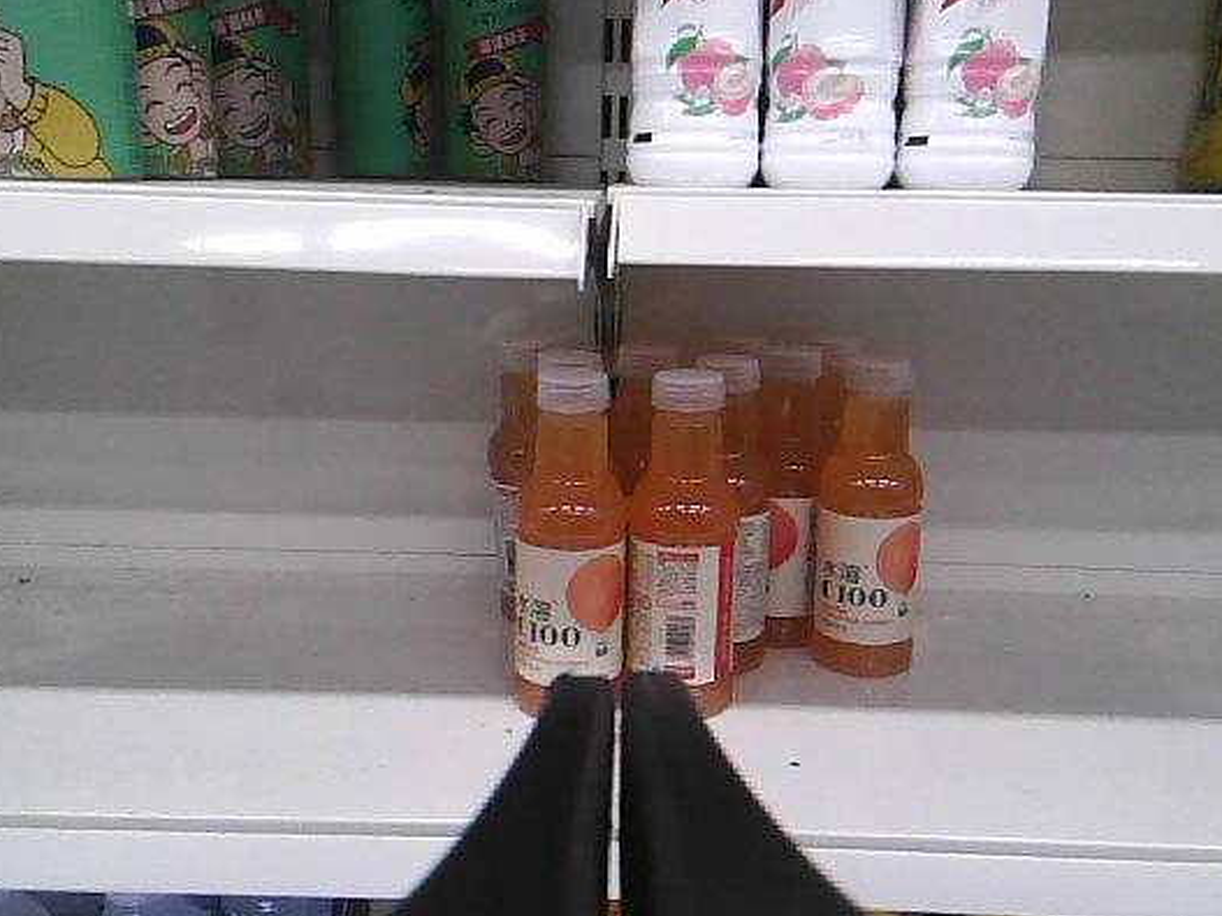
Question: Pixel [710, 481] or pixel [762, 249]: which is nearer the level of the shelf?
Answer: pixel [710, 481]

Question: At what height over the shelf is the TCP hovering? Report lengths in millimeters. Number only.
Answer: 254

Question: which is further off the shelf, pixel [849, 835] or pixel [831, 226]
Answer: pixel [831, 226]

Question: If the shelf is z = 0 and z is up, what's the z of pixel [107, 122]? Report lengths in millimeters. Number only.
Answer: 320

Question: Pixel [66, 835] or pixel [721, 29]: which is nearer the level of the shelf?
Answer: pixel [66, 835]

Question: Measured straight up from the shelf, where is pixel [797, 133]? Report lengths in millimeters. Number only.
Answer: 321

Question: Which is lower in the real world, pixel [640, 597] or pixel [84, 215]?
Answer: pixel [640, 597]

